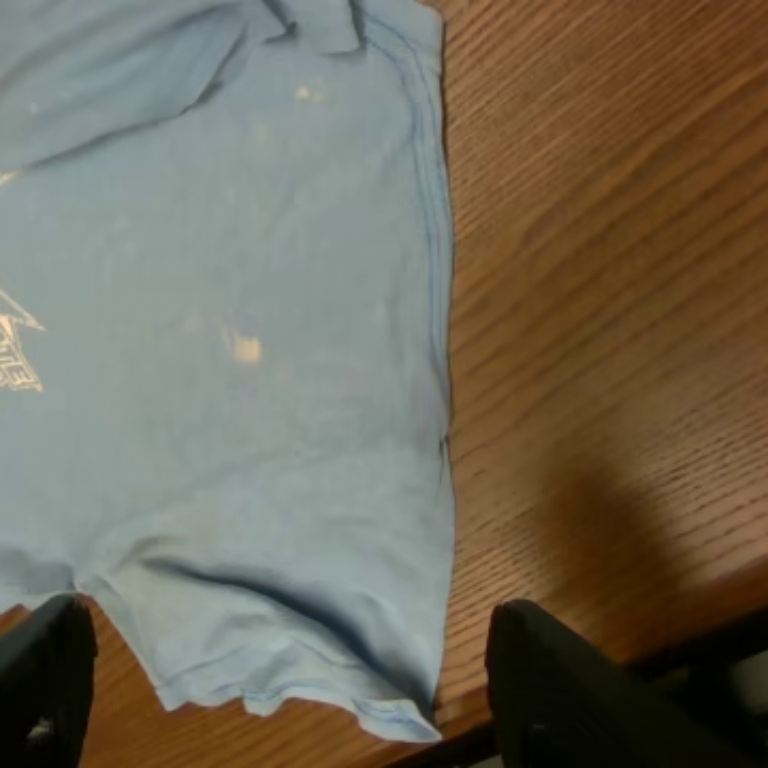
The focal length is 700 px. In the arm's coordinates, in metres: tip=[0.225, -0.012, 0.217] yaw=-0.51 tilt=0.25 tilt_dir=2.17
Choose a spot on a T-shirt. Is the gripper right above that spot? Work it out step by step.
T-shirt: pixel (97, 397)
Spot straight below the gripper: (405, 304)
Error right in the image ~ -0.154 m
Error up in the image ~ -0.057 m
Image right, in the arm's axes = (cos(yaw), sin(yaw)) = (cos(-0.51), sin(-0.51)) = (0.873, -0.488)
Image up, in the arm's axes = (-sin(yaw), cos(yaw)) = (0.488, 0.873)
Move = error right * image right + error up * image up = -0.154 * (0.873, -0.488) + (-0.057) * (0.488, 0.873) = (-0.162, 0.025) m
New position = tip + move = (0.225, -0.012) + (-0.162, 0.025) = (0.063, 0.013) m
Distance to move = sqrt((-0.162)**2 + 0.025**2) = 0.164 m
Lined up (within 0.02 m)? 0.164 >= 0.02, so no
